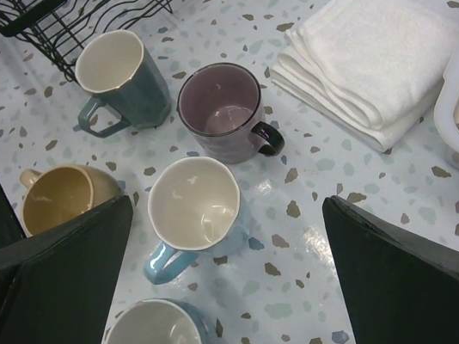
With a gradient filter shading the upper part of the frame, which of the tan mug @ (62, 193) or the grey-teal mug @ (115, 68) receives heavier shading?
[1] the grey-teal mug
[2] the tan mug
1
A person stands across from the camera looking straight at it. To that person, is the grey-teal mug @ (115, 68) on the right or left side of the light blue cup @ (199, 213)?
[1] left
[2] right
2
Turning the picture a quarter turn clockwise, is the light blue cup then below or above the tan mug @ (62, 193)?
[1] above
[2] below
2
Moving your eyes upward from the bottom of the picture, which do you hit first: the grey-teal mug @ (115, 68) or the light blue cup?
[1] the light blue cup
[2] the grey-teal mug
1
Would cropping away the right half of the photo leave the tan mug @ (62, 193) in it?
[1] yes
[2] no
1
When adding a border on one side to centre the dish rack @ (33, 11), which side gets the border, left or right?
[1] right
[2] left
2
